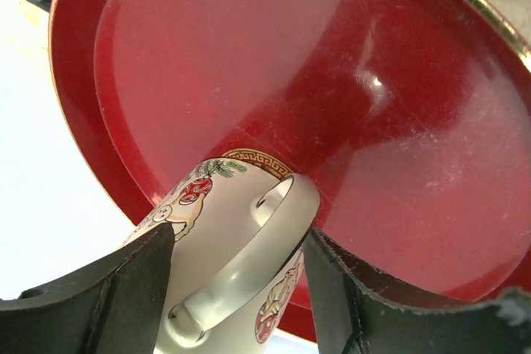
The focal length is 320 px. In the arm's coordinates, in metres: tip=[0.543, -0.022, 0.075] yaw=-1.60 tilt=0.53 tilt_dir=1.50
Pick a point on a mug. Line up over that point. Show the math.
Mug: pixel (238, 213)
Spot straight below the gripper: (238, 231)
Error right in the picture ≈ -0.003 m
Error up in the picture ≈ 0.004 m
Picture right, in the arm's axes = (cos(yaw), sin(yaw)) = (cos(-1.60), sin(-1.60)) = (-0.029, -1.000)
Picture up, in the arm's axes = (-sin(yaw), cos(yaw)) = (1.000, -0.029)
Move = error right × picture right + error up × picture up = -0.003 × (-0.029, -1.000) + 0.004 × (1.000, -0.029) = (0.004, 0.003) m
Target = tip + move = (0.543, -0.022) + (0.004, 0.003) = (0.547, -0.019) m
Distance to move = √(0.004² + 0.003²) = 0.005 m
Lined up to begin with (within 0.02 m)? 0.005 < 0.02, so yes
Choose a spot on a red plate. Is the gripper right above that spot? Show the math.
Red plate: pixel (380, 91)
Spot straight below the gripper: (238, 231)
Error right in the picture ≈ 0.034 m
Error up in the picture ≈ 0.055 m
Picture right, in the arm's axes = (cos(yaw), sin(yaw)) = (cos(-1.60), sin(-1.60)) = (-0.029, -1.000)
Picture up, in the arm's axes = (-sin(yaw), cos(yaw)) = (1.000, -0.029)
Move = error right × picture right + error up × picture up = 0.034 × (-0.029, -1.000) + 0.055 × (1.000, -0.029) = (0.054, -0.036) m
Target = tip + move = (0.543, -0.022) + (0.054, -0.036) = (0.597, -0.058) m
Distance to move = √(0.054² + (-0.036)²) = 0.065 m
Lined up (within 0.02 m)? 0.065 ≥ 0.02, so no
